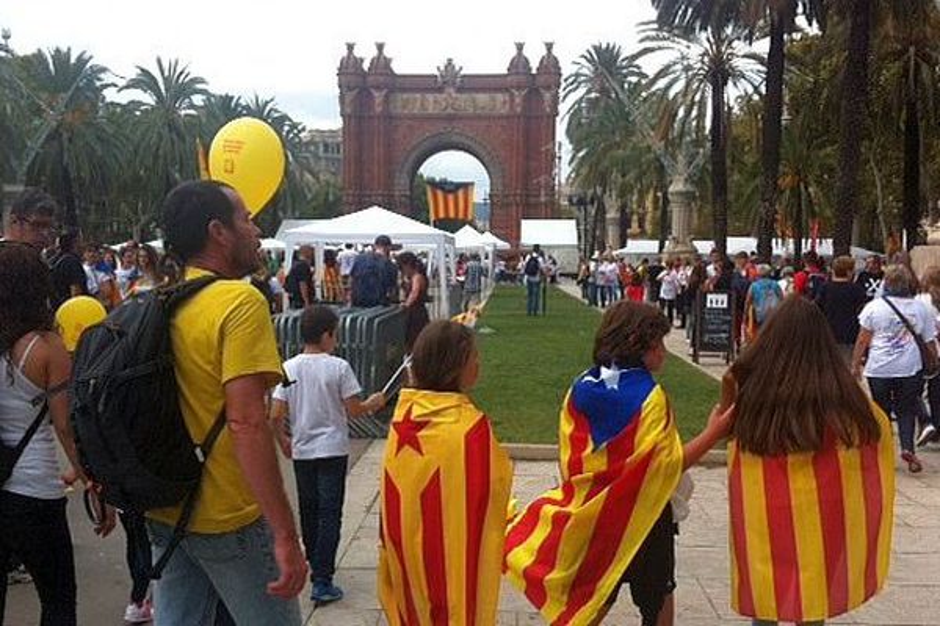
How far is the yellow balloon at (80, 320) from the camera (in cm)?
608.2
